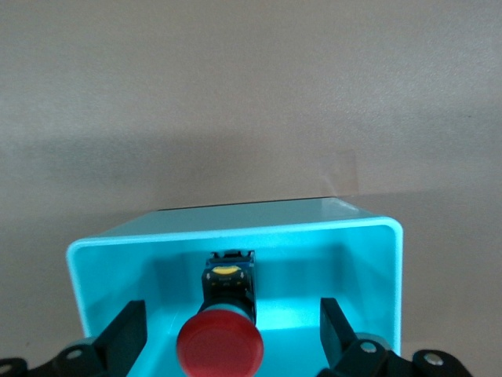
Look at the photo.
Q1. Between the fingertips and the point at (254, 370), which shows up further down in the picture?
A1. the point at (254, 370)

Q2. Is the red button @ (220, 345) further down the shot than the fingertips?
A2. yes

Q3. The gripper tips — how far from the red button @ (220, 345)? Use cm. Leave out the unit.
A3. 3.8

